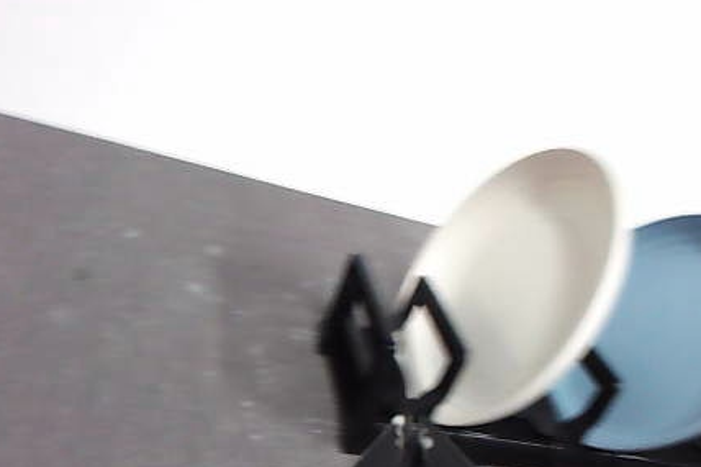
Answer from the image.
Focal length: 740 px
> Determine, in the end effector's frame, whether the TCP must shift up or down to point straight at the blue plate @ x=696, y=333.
down
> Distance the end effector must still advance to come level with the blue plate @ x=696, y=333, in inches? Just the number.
14.5
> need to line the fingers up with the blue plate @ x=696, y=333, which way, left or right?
right
